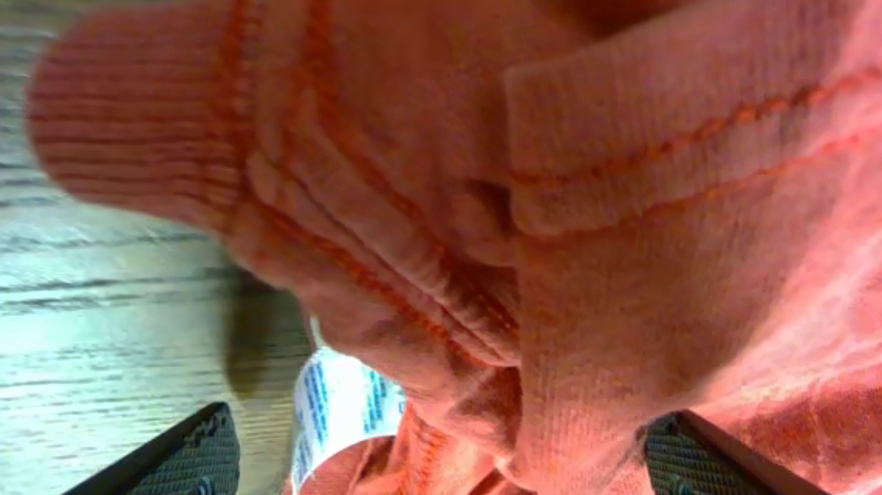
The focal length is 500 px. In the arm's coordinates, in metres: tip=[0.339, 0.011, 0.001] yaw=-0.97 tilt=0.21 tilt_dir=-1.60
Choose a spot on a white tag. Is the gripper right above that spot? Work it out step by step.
White tag: at (348, 402)
Going straight down, the gripper lands at: (440, 427)
Gap right in the picture ≈ -0.017 m
Gap up in the picture ≈ 0.008 m
Picture right, in the arm's axes = (cos(yaw), sin(yaw)) = (cos(-0.97), sin(-0.97)) = (0.565, -0.825)
Picture up, in the arm's axes = (-sin(yaw), cos(yaw)) = (0.825, 0.565)
Move = gap right * picture right + gap up * picture up = -0.017 * (0.565, -0.825) + 0.008 * (0.825, 0.565) = (-0.003, 0.019) m
Goal = tip + move = (0.339, 0.011) + (-0.003, 0.019) = (0.336, 0.030) m
Distance to move = sqrt((-0.003)^2 + 0.019^2) = 0.019 m
Lined up (within 0.02 m)? 0.019 < 0.02, so yes
